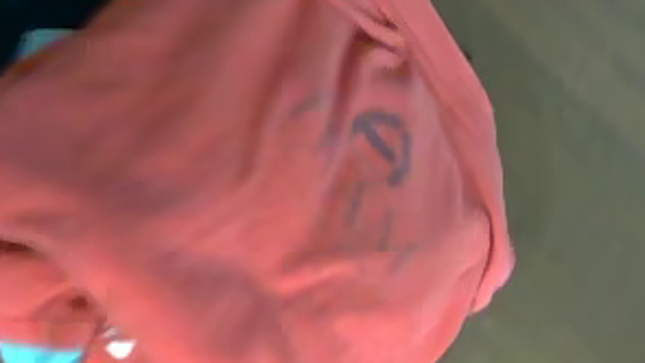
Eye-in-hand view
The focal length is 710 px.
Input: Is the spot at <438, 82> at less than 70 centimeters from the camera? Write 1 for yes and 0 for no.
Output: 1
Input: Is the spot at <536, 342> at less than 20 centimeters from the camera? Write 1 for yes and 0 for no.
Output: 0
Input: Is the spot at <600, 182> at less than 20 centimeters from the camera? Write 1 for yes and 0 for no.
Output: 0
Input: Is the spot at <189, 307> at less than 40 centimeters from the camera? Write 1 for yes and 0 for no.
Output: 1
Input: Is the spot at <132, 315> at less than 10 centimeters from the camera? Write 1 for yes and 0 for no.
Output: 0
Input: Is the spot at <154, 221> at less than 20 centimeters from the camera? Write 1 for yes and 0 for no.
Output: 0
